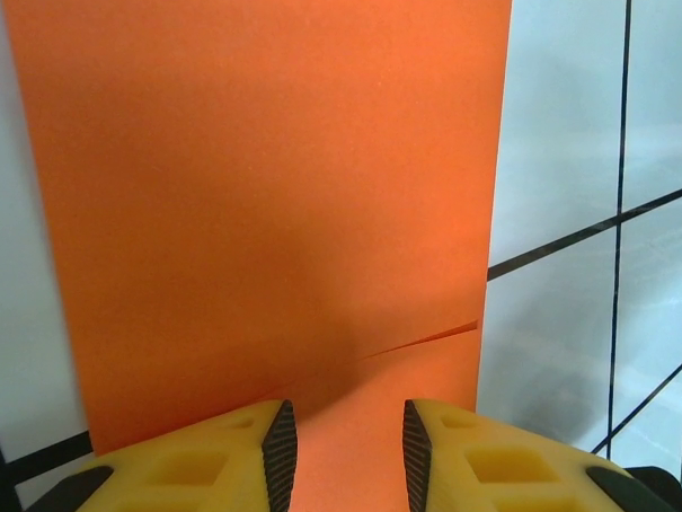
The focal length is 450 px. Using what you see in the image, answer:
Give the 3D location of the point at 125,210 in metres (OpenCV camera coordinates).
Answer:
(-0.034, -0.007, 0.070)

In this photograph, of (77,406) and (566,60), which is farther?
(566,60)

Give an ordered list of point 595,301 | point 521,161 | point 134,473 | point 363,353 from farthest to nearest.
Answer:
point 595,301 → point 521,161 → point 363,353 → point 134,473

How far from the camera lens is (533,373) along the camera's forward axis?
0.152 m

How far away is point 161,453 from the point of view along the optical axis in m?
0.068

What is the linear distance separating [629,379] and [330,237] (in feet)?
0.607

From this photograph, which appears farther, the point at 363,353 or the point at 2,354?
the point at 363,353

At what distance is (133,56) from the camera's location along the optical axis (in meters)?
0.068

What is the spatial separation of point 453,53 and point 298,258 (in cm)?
6.4

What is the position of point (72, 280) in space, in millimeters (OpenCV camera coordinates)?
(-41, 4, 67)

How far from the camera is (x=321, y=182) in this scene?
0.295ft

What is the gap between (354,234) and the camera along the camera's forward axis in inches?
3.80

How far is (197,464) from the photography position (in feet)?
0.230

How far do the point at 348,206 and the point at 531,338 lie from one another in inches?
3.54

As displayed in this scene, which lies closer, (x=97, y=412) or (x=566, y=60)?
(x=97, y=412)

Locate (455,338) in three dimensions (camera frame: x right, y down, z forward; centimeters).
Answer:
(3.2, 2.3, 12.4)

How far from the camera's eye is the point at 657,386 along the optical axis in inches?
8.95

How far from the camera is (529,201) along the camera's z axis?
13.6 centimetres

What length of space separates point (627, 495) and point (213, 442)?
5.8 centimetres

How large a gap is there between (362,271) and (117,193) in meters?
0.052

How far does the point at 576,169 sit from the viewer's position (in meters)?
0.149

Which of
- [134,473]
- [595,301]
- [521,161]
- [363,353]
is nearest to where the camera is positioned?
[134,473]

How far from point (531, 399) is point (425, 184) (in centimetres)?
9.3
